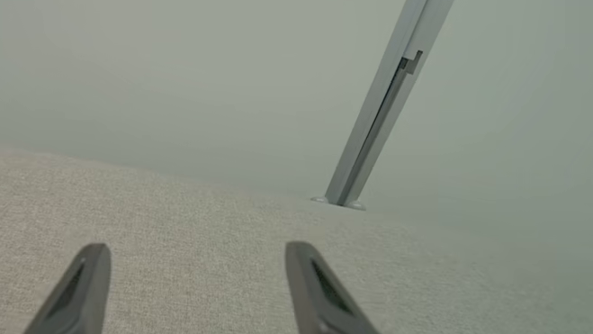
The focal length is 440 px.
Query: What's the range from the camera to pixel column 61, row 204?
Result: ~0.313 m
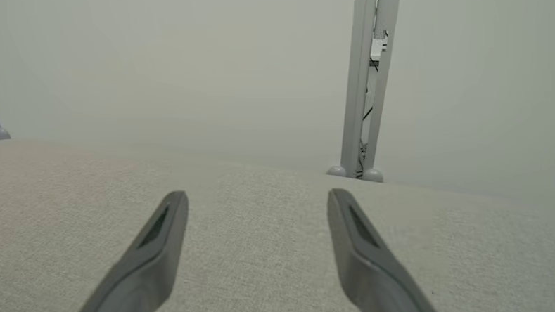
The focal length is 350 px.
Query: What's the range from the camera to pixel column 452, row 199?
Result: ~0.396 m
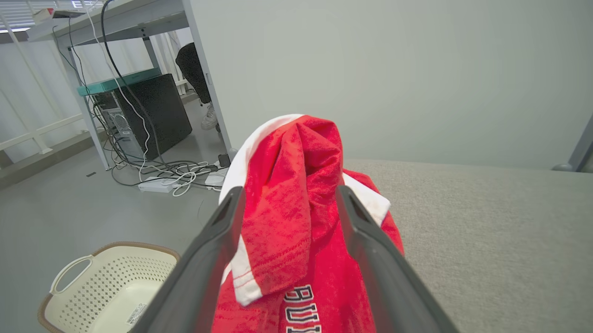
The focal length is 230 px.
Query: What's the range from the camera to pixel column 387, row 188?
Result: ~0.318 m
